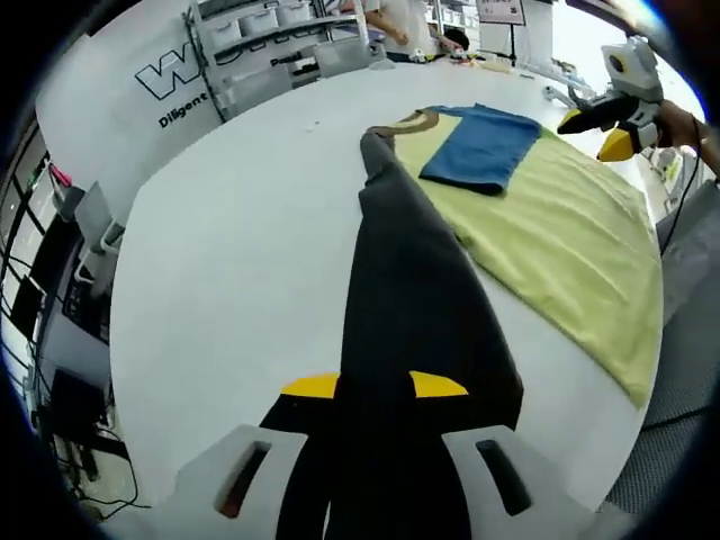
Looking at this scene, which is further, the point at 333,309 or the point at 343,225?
the point at 343,225

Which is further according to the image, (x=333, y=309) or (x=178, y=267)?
(x=178, y=267)

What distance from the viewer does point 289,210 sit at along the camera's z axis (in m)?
0.230

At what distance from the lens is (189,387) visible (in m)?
0.135

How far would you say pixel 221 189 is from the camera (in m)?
0.301

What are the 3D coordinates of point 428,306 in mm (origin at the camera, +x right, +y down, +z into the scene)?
(39, 23, 145)

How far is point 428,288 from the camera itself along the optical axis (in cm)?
15.2

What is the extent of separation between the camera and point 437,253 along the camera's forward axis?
0.161 meters

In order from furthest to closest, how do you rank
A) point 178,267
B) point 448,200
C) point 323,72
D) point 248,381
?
point 323,72 > point 178,267 > point 448,200 > point 248,381

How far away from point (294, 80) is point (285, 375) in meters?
2.211

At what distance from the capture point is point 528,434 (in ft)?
0.294

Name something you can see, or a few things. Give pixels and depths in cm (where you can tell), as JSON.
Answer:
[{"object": "brown collar", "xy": [405, 122], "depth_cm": 31.9}, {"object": "person", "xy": [399, 23]}, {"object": "yellow shirt", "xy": [563, 236], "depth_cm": 15.9}, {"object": "dark grey sleeve", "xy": [405, 281], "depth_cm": 15.7}, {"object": "white table", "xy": [225, 225], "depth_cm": 24.0}]

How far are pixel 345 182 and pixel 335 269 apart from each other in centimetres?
11.2

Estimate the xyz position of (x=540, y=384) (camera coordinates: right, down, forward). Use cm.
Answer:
(10.7, 7.1, 10.5)

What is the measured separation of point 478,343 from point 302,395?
0.103 metres

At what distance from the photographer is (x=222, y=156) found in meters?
0.397

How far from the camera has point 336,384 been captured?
9.4 cm

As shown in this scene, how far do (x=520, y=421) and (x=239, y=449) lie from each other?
0.141 m
